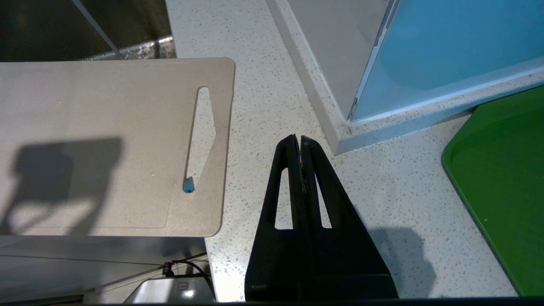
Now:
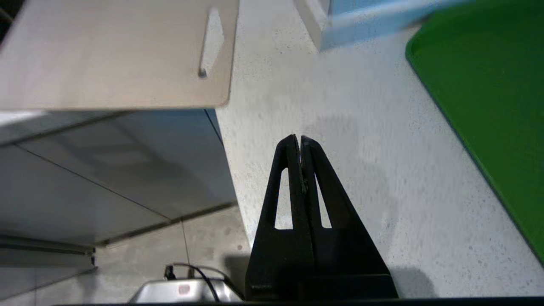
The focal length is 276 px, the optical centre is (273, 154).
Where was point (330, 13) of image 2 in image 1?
[349, 118]
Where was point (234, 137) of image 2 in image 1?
[228, 283]
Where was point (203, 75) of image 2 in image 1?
[189, 187]
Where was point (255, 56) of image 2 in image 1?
[254, 160]
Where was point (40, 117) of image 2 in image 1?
out of view
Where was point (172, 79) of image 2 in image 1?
[151, 193]
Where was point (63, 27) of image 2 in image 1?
[21, 113]
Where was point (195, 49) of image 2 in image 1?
[180, 149]
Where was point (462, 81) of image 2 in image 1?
[514, 202]
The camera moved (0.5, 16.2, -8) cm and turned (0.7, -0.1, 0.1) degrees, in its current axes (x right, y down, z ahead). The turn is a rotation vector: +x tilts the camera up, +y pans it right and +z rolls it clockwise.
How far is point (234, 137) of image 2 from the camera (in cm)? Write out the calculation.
In image 1: (228, 283)
Lens distortion: small
Without the rotation = (228, 283) rotated by (-0.7, 0.1, -0.1) degrees = (228, 287)
Parallax in y = 287 - 137 = 150 px
Pixels from centre = 287 - 154 = 133 px
Depth = (focal length * move down - pixels from centre * move ahead) / parallax = (276 * 16.2 - 133 * (-8)) / 150 = (4471.2 - (-1064)) / 150 = 5535.2 / 150 = 36.9 cm
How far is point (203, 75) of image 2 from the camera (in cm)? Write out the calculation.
In image 1: (189, 187)
Lens distortion: small
Without the rotation = (189, 187) rotated by (-0.7, 0.1, -0.1) degrees = (189, 191)
Parallax in y = 191 - 75 = 116 px
Pixels from centre = 191 - 154 = 37 px
Depth = (focal length * move down - pixels from centre * move ahead) / parallax = (276 * 16.2 - 37 * (-8)) / 116 = (4471.2 - (-296)) / 116 = 4767.2 / 116 = 41.1 cm
